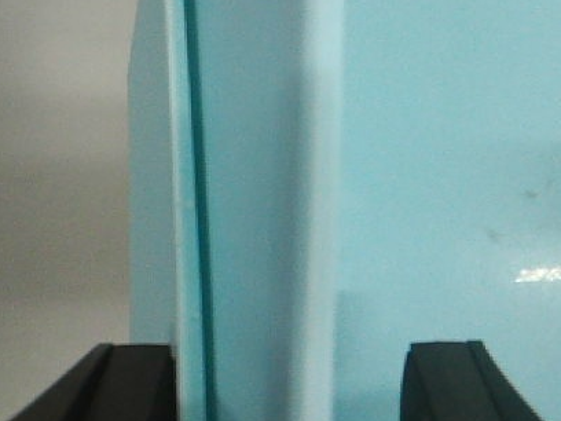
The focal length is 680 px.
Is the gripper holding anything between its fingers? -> No, nothing is visibly held between the two dark fingertips.
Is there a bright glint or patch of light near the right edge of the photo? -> Yes, there is a bright whitish patch near the right edge.
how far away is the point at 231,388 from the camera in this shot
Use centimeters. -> ~9.8 cm
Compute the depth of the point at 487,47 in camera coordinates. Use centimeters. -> ~18.8 cm
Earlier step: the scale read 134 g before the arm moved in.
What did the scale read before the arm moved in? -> 134 g
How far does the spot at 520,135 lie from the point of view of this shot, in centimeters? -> ~19.2 cm
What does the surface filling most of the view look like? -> A smooth, light blue surface
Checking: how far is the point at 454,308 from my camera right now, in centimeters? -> ~18.0 cm
